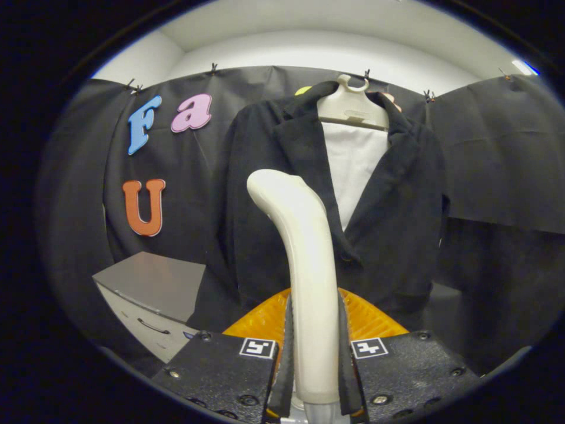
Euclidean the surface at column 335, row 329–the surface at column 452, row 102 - 109.9 cm.
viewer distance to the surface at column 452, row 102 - 45.6 cm.
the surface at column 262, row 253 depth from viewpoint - 25.9 cm.
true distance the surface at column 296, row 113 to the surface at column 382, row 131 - 14.5 cm.
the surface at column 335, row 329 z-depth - 8.8 cm.
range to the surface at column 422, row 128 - 25.3 cm.
